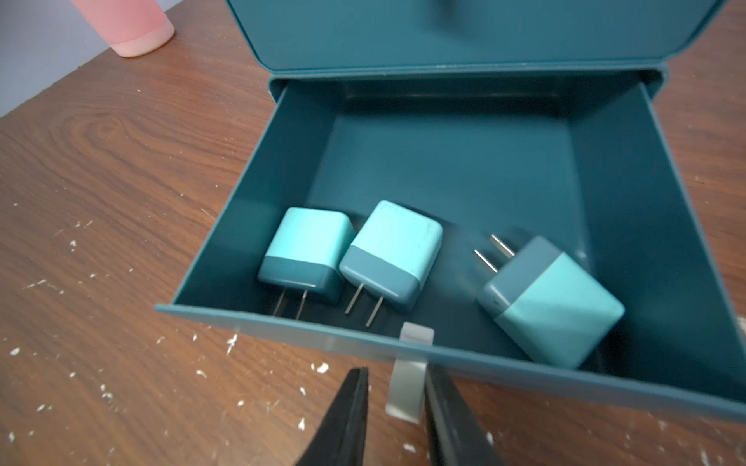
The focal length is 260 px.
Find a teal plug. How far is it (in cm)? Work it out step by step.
Pixel: (542, 298)
Endpoints: (505, 331), (571, 258)
Span in the image = √((571 − 505)² + (331 − 258)²) = 98 px
Real span ≈ 4.4 cm
Distance from the camera = focal length × real span ÷ span in the image = 260 × 4.4 ÷ 98 = 11.7 cm
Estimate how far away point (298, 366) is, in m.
0.143
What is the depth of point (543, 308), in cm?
11.7
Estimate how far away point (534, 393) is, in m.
0.124
